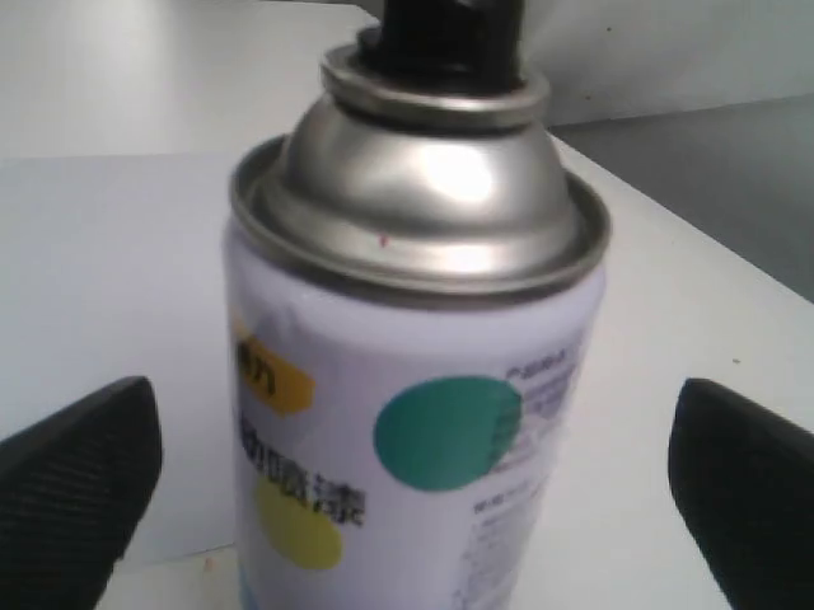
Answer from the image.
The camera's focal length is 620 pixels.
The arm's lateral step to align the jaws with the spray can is 0.1 centimetres left.
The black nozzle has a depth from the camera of 7.9 centimetres.
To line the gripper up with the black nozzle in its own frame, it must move 7.3 centimetres up.
